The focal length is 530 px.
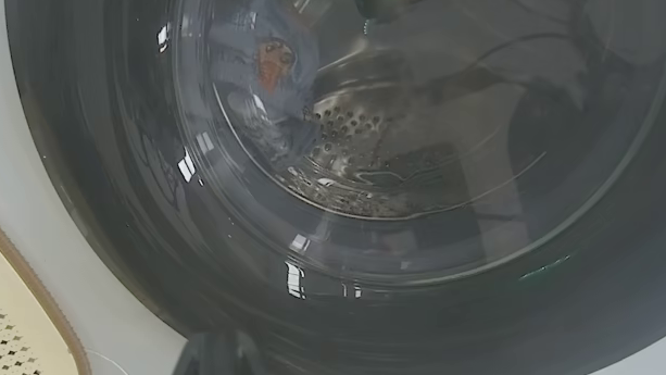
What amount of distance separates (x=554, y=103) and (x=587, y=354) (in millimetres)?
166

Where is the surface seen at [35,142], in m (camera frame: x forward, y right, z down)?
(0.348, -0.206, -0.033)

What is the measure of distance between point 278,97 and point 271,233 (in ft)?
0.382

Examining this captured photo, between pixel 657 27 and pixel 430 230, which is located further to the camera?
pixel 430 230

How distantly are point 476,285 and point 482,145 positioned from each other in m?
0.096

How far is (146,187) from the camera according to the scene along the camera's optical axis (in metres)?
0.357

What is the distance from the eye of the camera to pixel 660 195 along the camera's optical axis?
1.141 ft

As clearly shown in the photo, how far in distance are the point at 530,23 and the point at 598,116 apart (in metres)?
0.068

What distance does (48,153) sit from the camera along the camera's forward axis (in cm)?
34.5

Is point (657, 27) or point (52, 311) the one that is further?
point (52, 311)

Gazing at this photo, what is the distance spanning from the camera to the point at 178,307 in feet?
1.278

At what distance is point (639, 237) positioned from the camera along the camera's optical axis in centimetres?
35.8

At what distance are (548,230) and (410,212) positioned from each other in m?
0.092

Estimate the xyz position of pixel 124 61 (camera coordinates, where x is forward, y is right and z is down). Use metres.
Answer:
(0.327, -0.129, -0.080)

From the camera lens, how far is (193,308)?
389 millimetres

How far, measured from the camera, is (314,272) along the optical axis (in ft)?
1.331

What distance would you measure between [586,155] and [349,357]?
0.674 feet

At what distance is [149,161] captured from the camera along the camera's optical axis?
0.352 meters

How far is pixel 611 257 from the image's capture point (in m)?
0.364

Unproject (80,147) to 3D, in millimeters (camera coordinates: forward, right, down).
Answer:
(341, -168, -28)
